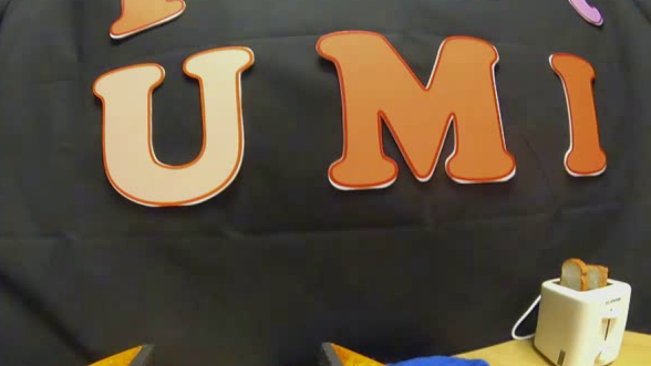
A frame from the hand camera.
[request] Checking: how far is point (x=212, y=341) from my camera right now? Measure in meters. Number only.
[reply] 0.575
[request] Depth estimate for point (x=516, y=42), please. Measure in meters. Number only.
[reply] 0.687
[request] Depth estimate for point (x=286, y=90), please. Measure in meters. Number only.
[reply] 0.621
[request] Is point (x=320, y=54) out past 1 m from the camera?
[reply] No
